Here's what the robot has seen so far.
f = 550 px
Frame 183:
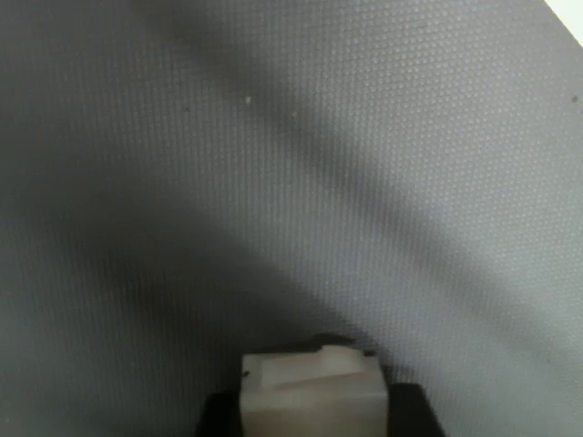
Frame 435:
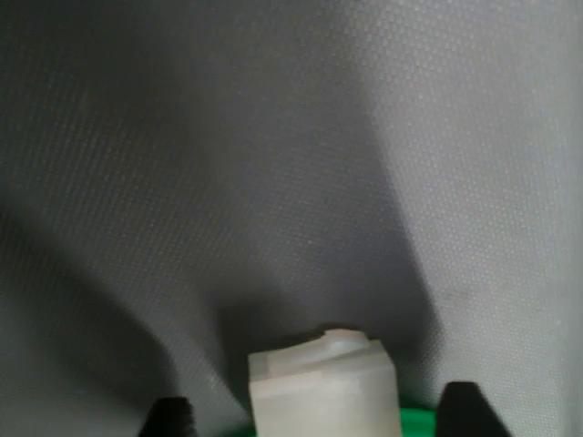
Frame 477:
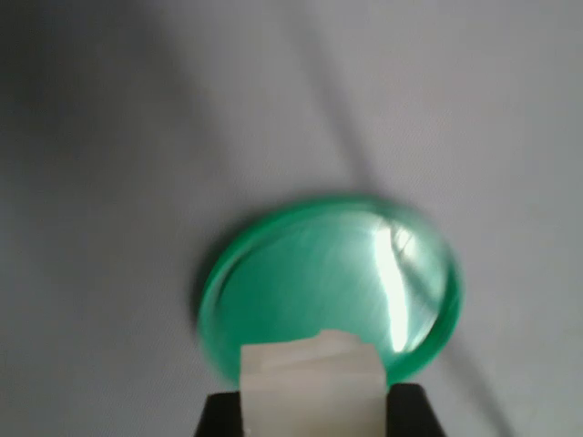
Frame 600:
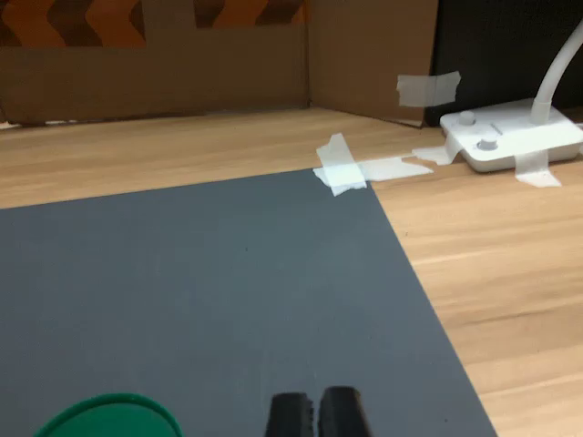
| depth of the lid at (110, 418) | 293 mm |
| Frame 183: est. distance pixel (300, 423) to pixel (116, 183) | 53 mm |
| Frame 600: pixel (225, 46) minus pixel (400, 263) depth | 164 mm |
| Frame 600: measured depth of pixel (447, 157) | 491 mm |
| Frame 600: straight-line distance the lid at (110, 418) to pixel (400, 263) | 206 mm |
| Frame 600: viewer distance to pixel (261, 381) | 309 mm |
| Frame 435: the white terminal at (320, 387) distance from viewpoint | 101 mm |
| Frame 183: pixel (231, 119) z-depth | 94 mm |
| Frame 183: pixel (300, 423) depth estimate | 98 mm |
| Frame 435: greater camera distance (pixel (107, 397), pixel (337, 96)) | pixel (107, 397) |
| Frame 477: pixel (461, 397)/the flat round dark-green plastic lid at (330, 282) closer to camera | the flat round dark-green plastic lid at (330, 282) |
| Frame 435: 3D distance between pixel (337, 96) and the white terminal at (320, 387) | 53 mm |
